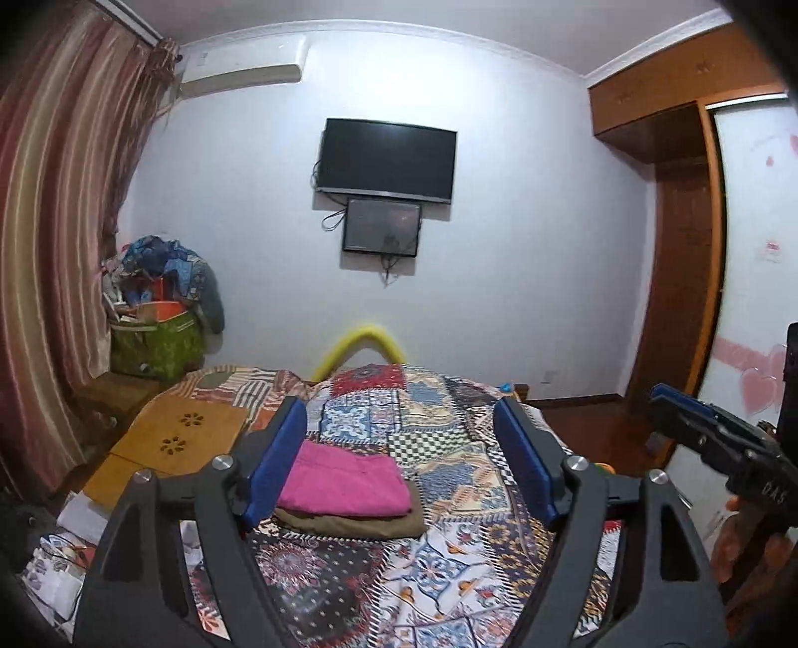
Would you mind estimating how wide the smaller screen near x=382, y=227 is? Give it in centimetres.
roughly 39.2 centimetres

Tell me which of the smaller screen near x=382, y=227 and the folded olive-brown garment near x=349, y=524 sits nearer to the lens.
The folded olive-brown garment, I think.

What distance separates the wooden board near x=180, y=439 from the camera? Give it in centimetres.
It's roughly 62.8 centimetres from the lens.

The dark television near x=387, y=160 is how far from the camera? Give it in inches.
Roughly 58.0 inches from the viewpoint.

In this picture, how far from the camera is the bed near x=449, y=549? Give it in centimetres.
It's about 40.1 centimetres away.

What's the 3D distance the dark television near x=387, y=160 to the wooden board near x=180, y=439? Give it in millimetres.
1542 millimetres or so.

